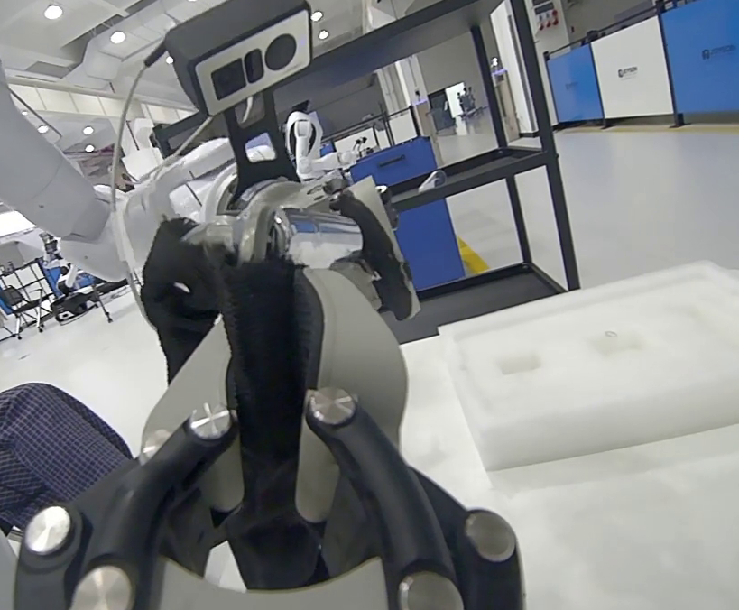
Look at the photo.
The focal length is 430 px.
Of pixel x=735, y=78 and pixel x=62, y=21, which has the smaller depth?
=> pixel x=735, y=78
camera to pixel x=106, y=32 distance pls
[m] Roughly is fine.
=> 5.5
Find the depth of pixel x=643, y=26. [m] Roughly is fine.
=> 4.0
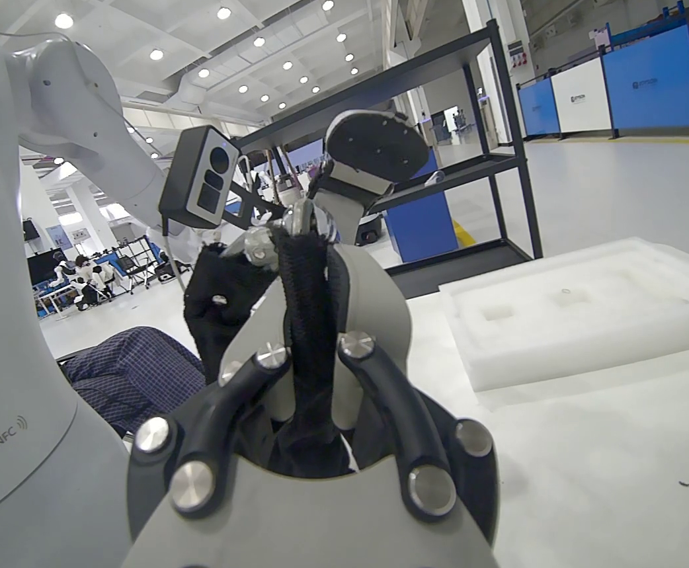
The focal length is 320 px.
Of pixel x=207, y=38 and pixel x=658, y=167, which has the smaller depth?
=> pixel x=658, y=167
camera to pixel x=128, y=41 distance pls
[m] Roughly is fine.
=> 4.4
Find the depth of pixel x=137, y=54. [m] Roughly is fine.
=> 4.7
